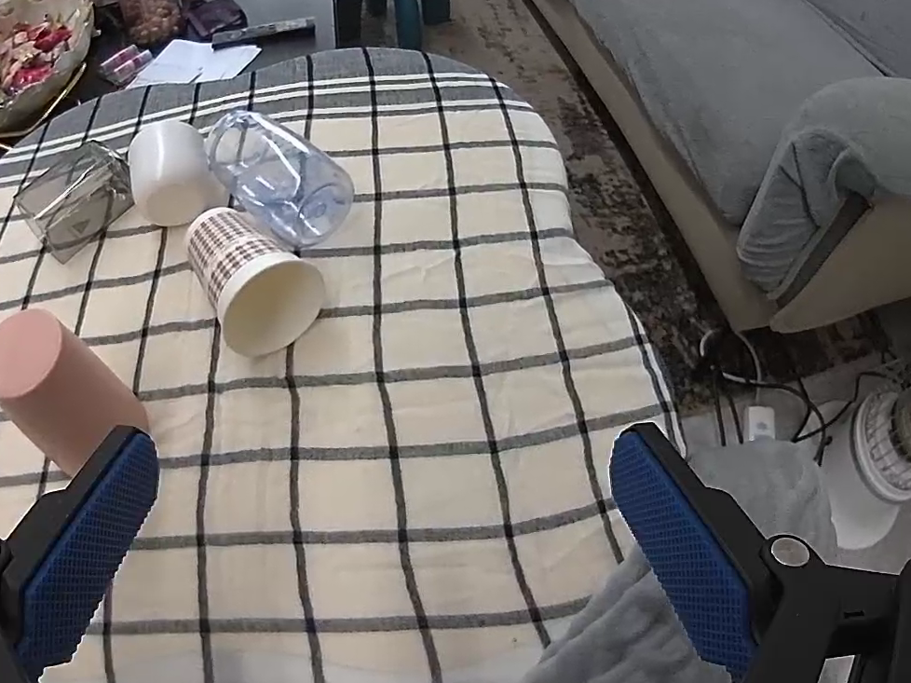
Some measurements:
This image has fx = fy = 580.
With sorted(objs, key=lambda o: o.x), would the patterned paper cup at (264, 291) appear before or after a detection at the image's centre column?
before
Suppose someone at the camera is told the patterned paper cup at (264, 291) is rightward of the pink cup at (61, 396). Were they told the truth?
yes
Moving at the same steady speed straight from the camera, which could the gripper reach first, the pink cup at (61, 396) or the white cup at (176, 186)?
the pink cup
If the white cup at (176, 186) gets towed away from the middle of the image, which side goes first, left or right?
left
If the two objects were actually the same size, which would look bigger in the image, the white cup at (176, 186) or the pink cup at (61, 396)?
the pink cup
Which side edge, right or left, could the pink cup at (61, 396) reach only after the longer sideways trip?
right
